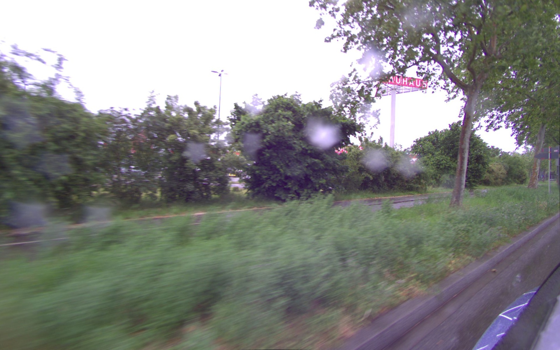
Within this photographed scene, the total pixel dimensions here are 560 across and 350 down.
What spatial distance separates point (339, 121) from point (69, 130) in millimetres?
11221

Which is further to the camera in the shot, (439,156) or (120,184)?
(439,156)

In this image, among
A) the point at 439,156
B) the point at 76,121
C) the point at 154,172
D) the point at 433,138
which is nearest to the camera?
the point at 76,121

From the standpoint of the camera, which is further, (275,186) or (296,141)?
(275,186)

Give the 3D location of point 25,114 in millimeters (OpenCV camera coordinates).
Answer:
(-5688, -1249, 6559)

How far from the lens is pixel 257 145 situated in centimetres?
1240

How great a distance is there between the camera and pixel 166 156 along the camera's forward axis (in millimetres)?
10312

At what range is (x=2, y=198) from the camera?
19.2 ft

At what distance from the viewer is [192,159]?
11.1 metres

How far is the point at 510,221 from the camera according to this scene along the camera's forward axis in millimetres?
6307

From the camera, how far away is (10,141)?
20.3ft

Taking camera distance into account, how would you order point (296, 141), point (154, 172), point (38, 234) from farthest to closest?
point (296, 141), point (154, 172), point (38, 234)

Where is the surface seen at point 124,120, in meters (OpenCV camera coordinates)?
(-4.68, -1.53, 8.90)

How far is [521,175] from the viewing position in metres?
45.5

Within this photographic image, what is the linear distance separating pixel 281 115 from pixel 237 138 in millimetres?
3654

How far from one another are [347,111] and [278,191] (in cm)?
482

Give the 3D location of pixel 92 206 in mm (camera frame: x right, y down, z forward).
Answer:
(-5160, 928, 8103)

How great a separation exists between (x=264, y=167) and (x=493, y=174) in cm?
3489

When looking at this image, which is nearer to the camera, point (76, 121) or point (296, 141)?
point (76, 121)

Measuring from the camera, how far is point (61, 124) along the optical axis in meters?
6.96

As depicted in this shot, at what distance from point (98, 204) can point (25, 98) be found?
3.12 m

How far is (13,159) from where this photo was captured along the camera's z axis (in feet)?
19.7

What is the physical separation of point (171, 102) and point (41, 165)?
4701 millimetres
